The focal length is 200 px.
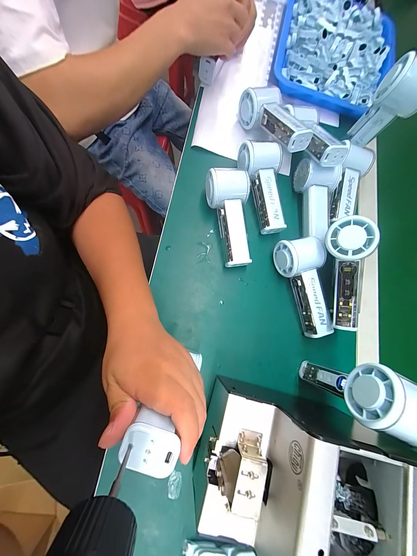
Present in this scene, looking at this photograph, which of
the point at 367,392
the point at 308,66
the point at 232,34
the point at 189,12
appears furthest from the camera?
the point at 308,66

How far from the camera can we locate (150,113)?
564 mm

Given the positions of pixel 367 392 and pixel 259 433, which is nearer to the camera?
pixel 367 392

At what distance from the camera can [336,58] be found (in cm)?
41.6

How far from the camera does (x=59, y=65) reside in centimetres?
24.8

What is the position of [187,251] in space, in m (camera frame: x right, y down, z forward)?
(-0.033, -0.043, 0.329)

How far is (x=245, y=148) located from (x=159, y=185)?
0.905ft

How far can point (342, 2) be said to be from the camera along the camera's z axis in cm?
44.3

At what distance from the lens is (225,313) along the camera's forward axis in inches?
12.70

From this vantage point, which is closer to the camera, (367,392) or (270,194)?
(367,392)

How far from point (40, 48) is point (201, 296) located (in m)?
0.354

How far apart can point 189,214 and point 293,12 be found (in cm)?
50.7

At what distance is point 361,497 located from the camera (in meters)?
0.202

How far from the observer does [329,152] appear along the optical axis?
0.991ft

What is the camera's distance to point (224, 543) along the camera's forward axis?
0.828 feet

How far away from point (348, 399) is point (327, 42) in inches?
25.31

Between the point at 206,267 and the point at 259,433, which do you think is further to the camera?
the point at 206,267

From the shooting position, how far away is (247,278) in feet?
1.107

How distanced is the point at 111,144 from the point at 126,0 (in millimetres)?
613

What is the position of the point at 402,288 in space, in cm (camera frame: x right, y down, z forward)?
(80.3, 4.3, 84.8)

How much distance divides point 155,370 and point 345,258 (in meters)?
0.269

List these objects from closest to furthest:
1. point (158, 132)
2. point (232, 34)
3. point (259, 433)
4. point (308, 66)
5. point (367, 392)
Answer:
point (367, 392), point (259, 433), point (232, 34), point (308, 66), point (158, 132)

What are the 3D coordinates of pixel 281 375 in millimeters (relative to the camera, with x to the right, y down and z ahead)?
(110, 147, 309)
